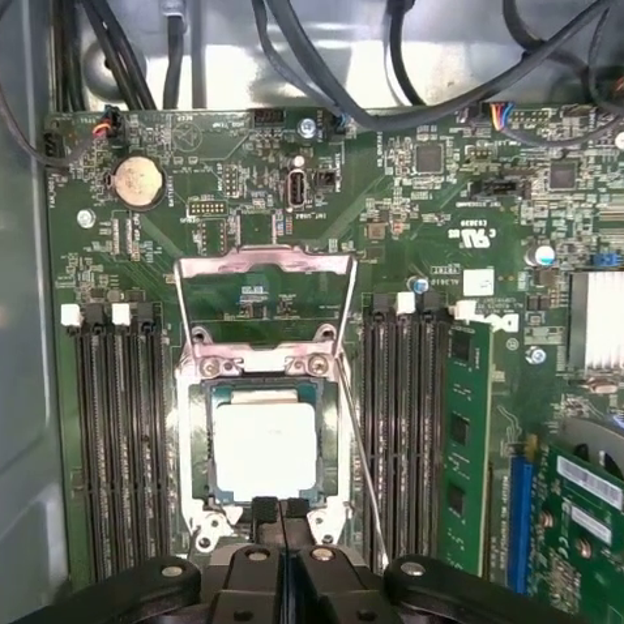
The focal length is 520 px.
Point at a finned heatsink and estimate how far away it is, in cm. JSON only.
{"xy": [622, 320], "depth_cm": 21.6}
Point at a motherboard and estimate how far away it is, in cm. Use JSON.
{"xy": [278, 280], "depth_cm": 22.3}
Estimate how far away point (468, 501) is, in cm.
20.8
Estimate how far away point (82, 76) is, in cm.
22.9
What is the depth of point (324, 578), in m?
0.102
